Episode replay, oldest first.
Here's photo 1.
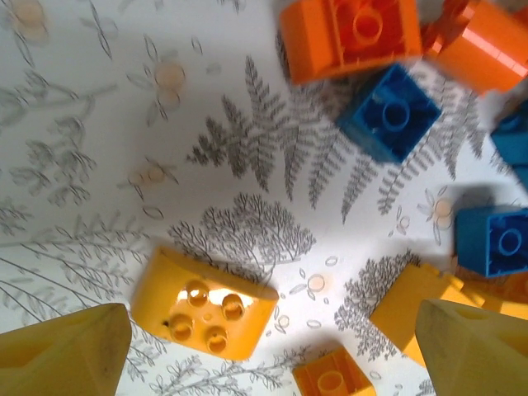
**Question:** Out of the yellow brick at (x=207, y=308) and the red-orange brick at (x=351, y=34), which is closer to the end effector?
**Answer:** The yellow brick.

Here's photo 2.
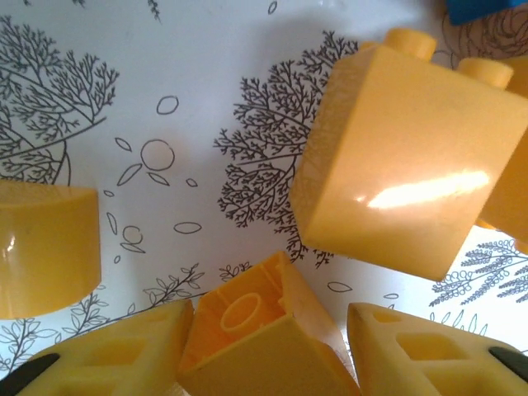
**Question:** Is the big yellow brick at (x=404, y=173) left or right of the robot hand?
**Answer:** Right.

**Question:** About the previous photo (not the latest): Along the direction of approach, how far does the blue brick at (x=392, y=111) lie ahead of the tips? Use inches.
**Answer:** 3 inches.

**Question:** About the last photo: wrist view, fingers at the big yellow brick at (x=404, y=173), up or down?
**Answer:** Up.

